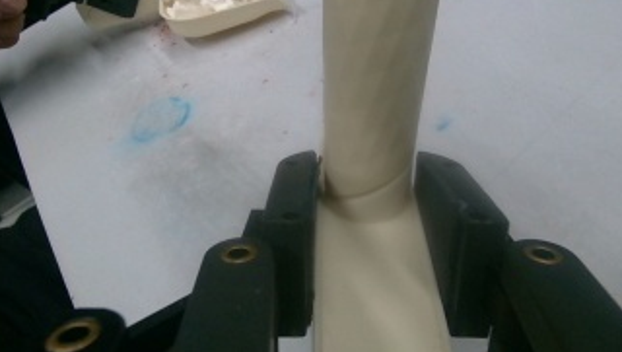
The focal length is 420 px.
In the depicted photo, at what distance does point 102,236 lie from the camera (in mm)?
274

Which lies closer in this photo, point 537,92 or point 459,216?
point 459,216

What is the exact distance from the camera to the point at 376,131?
8.7 cm

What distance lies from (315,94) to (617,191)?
0.185 meters

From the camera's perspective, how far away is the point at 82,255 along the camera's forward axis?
26.9 cm

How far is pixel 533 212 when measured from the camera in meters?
0.199

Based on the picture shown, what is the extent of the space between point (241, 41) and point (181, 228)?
0.177 meters

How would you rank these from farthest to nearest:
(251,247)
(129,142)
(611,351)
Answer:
(129,142)
(251,247)
(611,351)

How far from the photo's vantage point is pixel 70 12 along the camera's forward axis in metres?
0.490

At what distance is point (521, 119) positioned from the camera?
0.232m

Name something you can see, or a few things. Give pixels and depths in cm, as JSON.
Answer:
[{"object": "brush handle", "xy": [378, 67], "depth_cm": 7.8}]

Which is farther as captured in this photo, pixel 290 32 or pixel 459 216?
pixel 290 32

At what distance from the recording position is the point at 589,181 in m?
0.199

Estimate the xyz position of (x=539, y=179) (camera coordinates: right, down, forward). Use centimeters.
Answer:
(11.6, 0.2, 20.8)

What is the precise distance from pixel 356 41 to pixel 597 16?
0.881 ft

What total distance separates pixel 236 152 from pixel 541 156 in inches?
7.17

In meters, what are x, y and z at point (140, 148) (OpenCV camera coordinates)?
(-0.124, -0.020, 0.313)

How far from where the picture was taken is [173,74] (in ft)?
1.172
